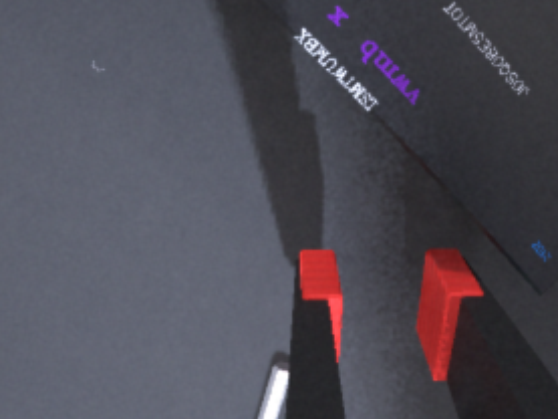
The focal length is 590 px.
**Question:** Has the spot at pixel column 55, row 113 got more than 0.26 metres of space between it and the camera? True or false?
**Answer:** False

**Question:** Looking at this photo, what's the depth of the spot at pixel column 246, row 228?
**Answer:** 0.126 metres

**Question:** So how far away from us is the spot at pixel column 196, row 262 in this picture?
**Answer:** 0.129 metres

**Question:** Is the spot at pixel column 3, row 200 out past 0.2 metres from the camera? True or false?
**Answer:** False

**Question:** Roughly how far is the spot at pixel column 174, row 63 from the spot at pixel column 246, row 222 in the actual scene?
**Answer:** 0.037 metres

